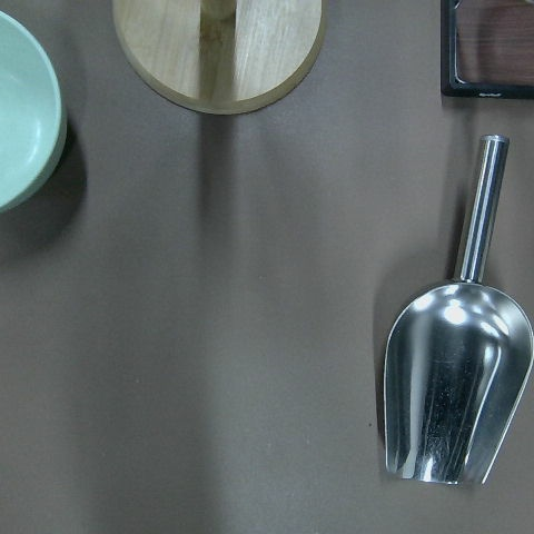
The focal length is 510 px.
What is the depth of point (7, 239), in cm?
35.3
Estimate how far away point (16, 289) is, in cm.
35.2
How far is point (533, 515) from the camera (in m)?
0.37
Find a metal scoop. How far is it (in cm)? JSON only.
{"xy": [460, 345], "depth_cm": 34.2}
